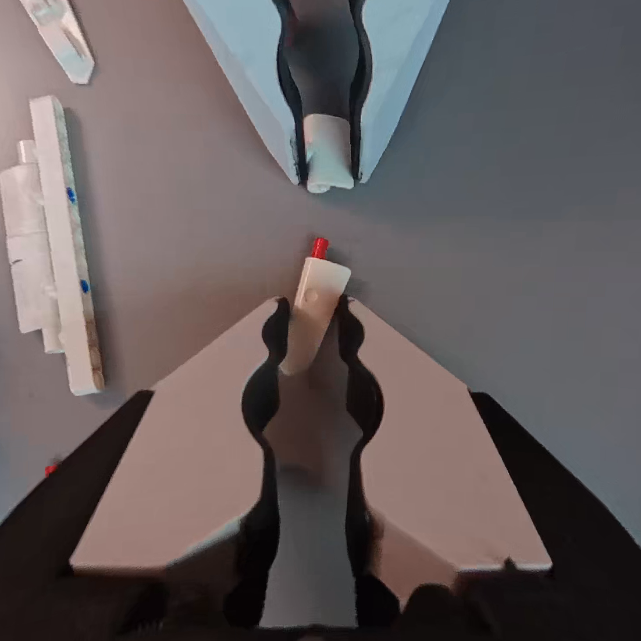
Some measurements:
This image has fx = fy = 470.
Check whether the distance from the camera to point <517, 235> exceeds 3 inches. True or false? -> true
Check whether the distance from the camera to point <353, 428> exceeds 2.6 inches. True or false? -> true
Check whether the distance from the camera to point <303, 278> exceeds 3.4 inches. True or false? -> true
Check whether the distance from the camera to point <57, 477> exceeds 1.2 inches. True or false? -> true
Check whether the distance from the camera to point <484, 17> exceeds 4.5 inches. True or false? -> true
